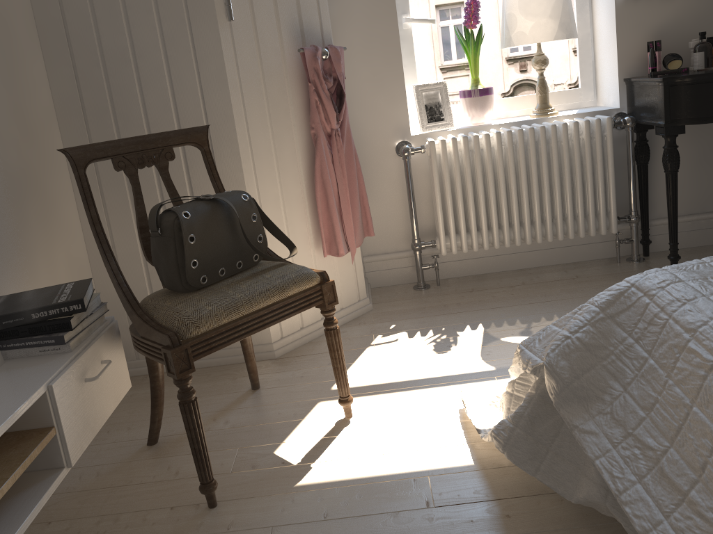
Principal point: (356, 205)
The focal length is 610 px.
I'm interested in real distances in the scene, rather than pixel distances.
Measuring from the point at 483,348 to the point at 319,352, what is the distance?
1.97 feet

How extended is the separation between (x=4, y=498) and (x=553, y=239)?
222cm

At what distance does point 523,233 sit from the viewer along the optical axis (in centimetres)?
276

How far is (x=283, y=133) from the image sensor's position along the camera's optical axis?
2.28 m

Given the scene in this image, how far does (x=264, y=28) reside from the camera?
7.23 ft

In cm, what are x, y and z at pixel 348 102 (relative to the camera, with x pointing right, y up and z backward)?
(-4, 46, -276)

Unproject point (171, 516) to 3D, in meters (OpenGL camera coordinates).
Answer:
(-0.45, -0.75, -1.48)

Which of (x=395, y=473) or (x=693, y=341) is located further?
(x=395, y=473)

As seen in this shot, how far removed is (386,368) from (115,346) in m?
0.90

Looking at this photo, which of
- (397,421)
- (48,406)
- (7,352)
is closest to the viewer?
(48,406)

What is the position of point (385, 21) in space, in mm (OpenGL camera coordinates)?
(127, 805, -2693)

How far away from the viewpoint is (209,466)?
4.85 ft

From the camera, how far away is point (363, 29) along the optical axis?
2700mm

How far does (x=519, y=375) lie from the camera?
1541mm

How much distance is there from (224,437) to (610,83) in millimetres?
2251

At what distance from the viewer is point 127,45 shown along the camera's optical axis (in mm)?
2082

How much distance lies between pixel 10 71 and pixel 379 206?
1.58 meters

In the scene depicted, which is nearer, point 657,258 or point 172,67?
point 172,67

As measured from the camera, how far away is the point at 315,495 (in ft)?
4.88

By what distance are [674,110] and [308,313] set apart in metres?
1.65

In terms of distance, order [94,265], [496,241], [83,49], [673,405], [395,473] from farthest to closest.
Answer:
[496,241] > [94,265] > [83,49] > [395,473] > [673,405]

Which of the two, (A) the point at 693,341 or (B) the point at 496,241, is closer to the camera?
(A) the point at 693,341

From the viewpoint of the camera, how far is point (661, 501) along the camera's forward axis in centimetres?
96
